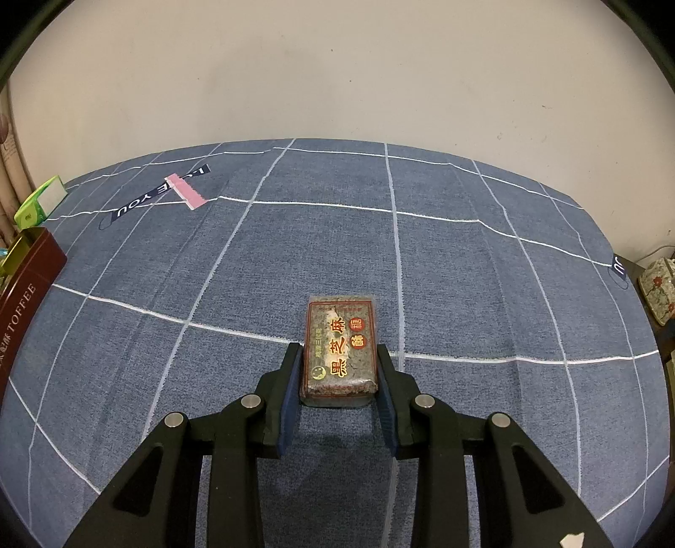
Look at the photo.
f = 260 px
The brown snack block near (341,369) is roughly 3 cm across.
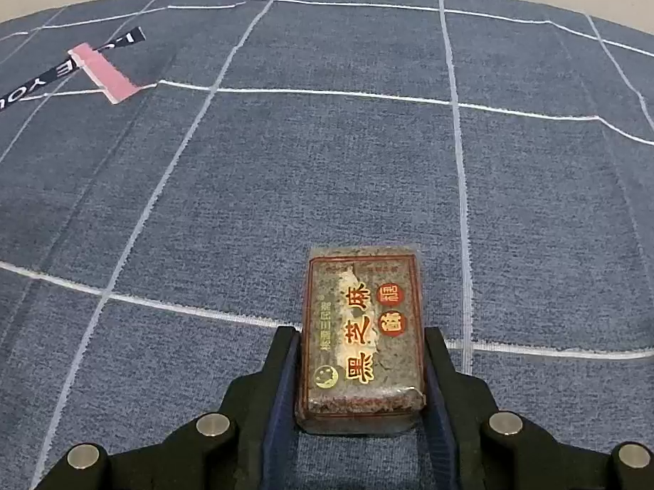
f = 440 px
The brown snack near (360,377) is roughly 3 cm across.
